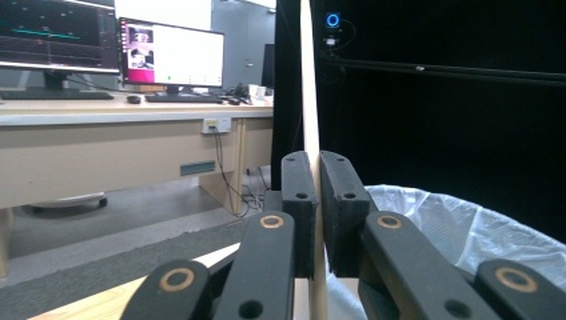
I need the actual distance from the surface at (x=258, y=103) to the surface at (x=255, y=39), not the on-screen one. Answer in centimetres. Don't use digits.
Three hundred ninety-one centimetres.
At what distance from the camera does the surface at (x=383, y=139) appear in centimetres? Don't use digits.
One hundred forty-six centimetres.
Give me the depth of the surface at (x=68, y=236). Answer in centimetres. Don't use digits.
One hundred fifty-six centimetres.
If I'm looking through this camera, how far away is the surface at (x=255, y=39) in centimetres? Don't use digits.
Five hundred thirty-five centimetres.
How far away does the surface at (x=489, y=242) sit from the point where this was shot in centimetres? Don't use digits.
Thirty centimetres.
